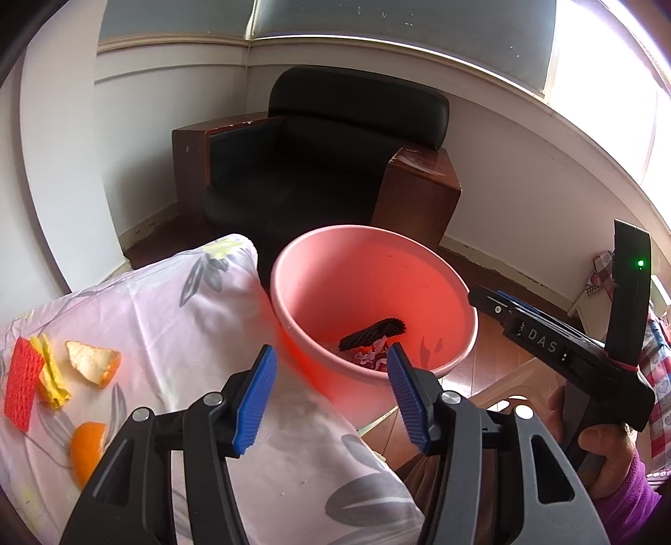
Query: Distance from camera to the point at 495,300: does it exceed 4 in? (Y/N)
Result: Y
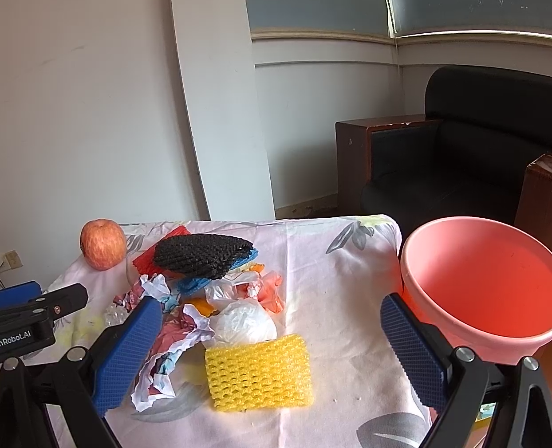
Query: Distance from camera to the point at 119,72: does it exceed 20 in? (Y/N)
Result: Y
